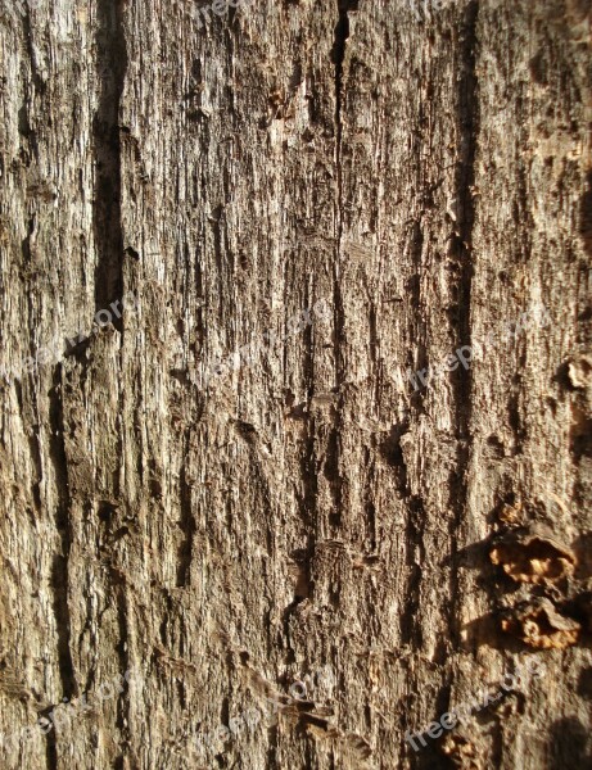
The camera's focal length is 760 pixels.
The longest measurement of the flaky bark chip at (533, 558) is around 0.015 meters.
